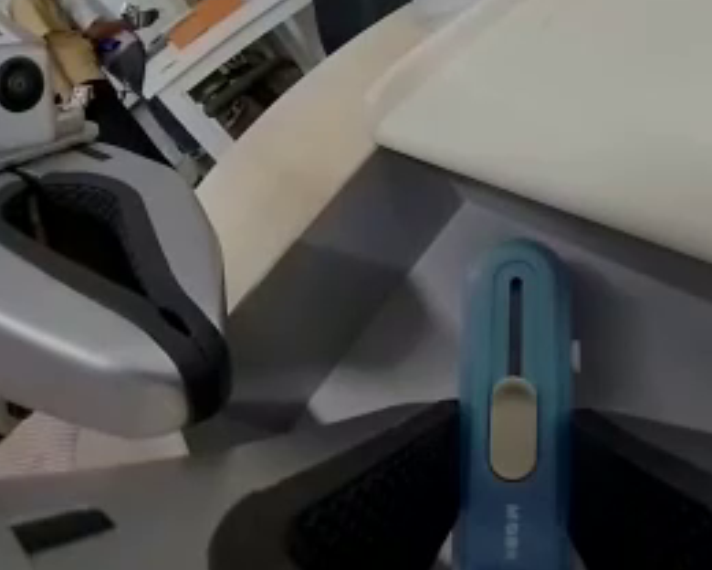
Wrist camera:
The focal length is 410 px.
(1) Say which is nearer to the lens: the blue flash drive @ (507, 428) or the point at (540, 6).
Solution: the blue flash drive @ (507, 428)
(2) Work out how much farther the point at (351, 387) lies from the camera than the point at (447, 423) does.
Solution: 75 mm
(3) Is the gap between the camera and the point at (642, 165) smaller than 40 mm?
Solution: nope
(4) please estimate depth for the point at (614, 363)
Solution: 117 mm
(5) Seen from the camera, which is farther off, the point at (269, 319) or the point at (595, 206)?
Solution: the point at (269, 319)
